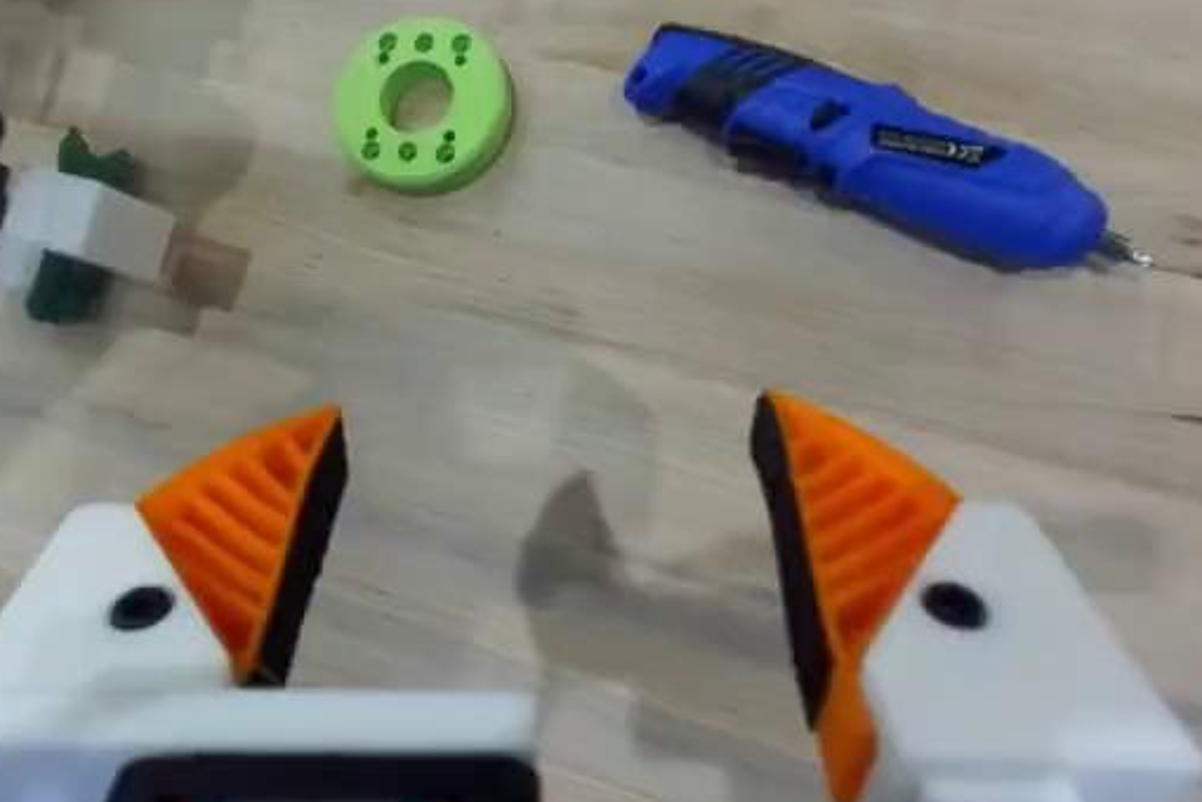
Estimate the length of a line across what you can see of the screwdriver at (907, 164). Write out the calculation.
Actual size ≈ 23.3 cm
Edges: (639, 55), (1146, 261)
Apparent size = √((1146 - 639)² + (261 - 55)²) = 547 px
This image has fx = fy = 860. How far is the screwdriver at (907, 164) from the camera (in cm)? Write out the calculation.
Distance from the camera = focal length × actual size / apparent size = 860 × 23.3 / 547 = 36.6 cm
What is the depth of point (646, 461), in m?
0.395
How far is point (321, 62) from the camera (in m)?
0.464
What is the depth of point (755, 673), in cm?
37.1
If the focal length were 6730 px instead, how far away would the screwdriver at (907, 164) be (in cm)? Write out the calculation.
Distance from the camera = focal length × actual size / apparent size = 6730 × 23.3 / 547 = 286.7 cm
